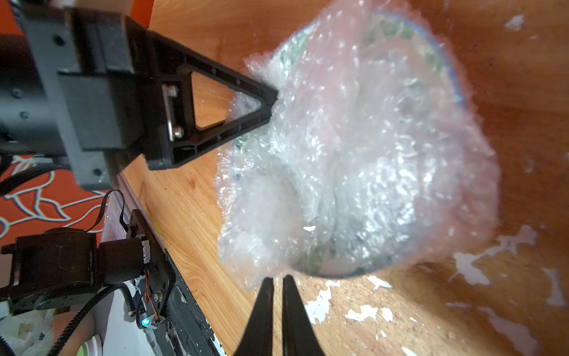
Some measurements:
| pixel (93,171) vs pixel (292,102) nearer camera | pixel (93,171) |
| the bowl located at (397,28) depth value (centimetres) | 7.5 |
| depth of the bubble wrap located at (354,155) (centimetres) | 8.1 |
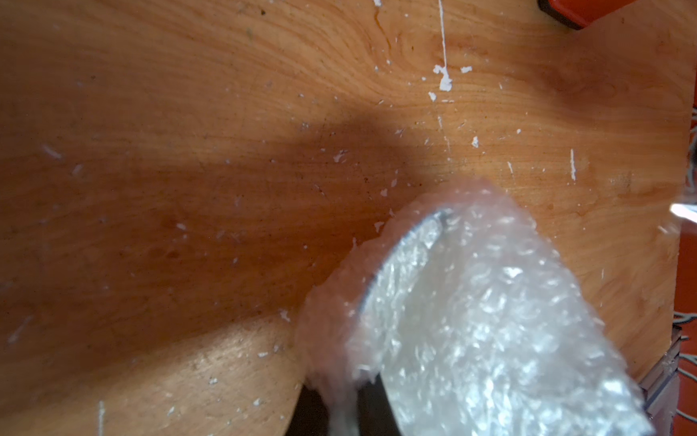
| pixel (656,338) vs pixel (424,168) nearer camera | pixel (424,168) |
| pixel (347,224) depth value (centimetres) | 13.8 |
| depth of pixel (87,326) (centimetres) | 9.0 |
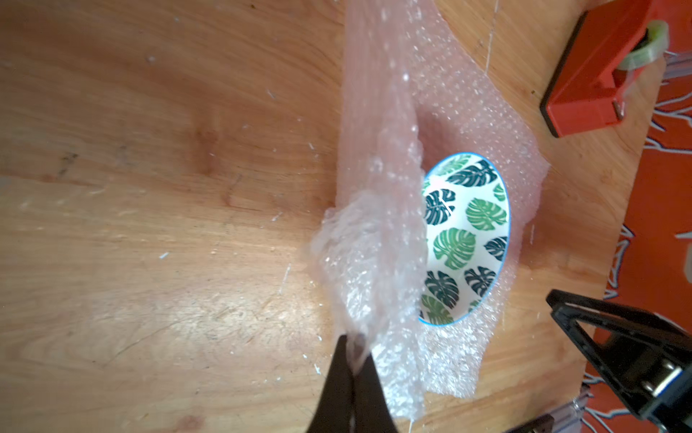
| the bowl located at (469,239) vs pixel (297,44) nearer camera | pixel (297,44) |
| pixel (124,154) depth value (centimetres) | 12.7 |
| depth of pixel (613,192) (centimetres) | 48.9 |
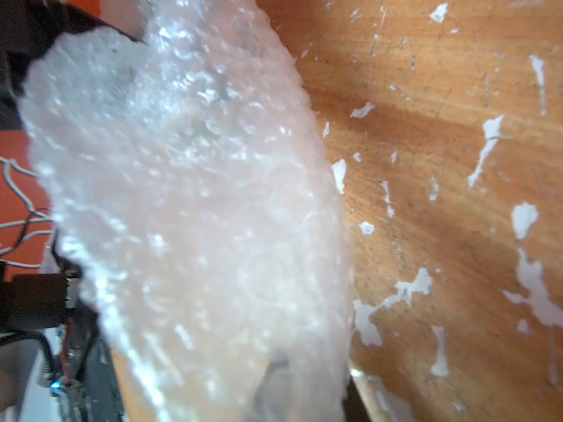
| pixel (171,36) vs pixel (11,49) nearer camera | pixel (171,36) |
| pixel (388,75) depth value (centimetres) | 11.6 |
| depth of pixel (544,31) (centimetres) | 7.8 |
